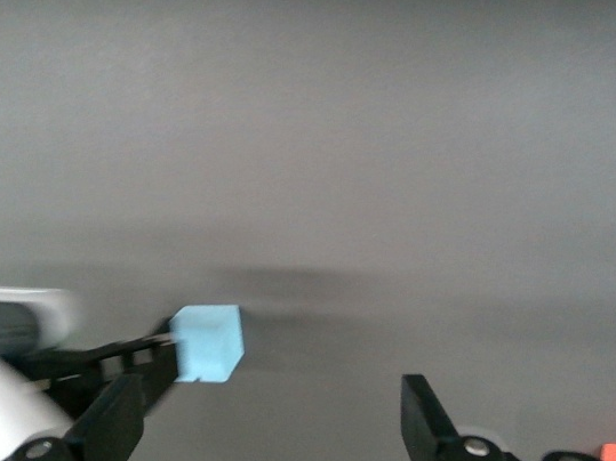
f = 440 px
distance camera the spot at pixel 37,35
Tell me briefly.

Looks like 17.1 in.

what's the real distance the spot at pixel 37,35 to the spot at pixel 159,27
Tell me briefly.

About 5.2 in.

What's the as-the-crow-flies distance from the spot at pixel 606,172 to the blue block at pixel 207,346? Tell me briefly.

Straight line: 15.8 in.

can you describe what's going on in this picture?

a light blue cube is at the end of a black mechanical part that reaches in from the left, with some blurry white and dark parts behind it. black gripper fingers show along the bottom, and a bit of something orange-red peeks in at the lower right edge. the rest is a mostly empty grey surface with soft shadows.

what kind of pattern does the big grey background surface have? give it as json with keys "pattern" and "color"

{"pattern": "plain", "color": "grey"}

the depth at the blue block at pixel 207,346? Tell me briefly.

The blue block at pixel 207,346 sits about 16.4 in away.

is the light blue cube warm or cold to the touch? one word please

unknown

